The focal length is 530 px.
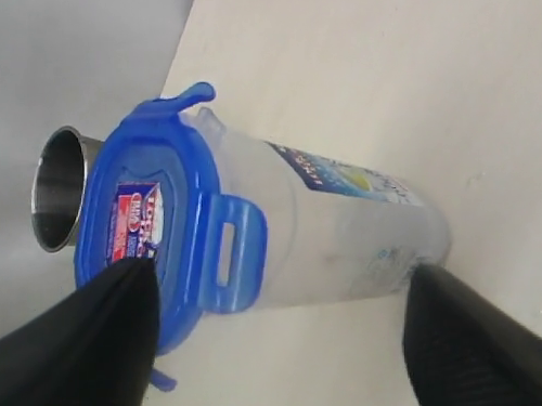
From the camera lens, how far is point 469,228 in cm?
27.8

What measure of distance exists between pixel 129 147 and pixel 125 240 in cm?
3.4

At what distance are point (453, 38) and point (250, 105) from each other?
6.89 inches

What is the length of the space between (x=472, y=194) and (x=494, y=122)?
38 mm

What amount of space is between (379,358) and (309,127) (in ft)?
0.521

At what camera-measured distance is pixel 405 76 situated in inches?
12.33

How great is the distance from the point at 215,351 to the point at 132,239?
10.45 inches

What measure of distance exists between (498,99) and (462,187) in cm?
4.9

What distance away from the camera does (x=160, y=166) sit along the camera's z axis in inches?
7.07

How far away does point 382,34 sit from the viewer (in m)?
0.329

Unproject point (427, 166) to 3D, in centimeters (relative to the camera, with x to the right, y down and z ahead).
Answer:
(8.8, -2.1, 29.9)

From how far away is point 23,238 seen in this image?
519 mm

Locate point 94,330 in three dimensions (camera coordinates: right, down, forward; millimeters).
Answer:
(-28, 21, 88)

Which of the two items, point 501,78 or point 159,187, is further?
point 501,78

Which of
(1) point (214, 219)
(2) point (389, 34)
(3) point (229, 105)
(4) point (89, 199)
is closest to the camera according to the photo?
(1) point (214, 219)

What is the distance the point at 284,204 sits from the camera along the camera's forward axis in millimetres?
196

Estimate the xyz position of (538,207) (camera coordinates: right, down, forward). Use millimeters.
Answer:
(127, 2, 253)

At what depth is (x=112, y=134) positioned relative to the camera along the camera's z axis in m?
0.204

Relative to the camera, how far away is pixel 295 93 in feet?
1.260

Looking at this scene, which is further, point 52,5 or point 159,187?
point 52,5

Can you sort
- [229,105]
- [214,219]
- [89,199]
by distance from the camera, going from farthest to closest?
1. [229,105]
2. [89,199]
3. [214,219]

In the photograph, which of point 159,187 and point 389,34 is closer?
point 159,187

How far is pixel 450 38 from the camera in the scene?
293 mm
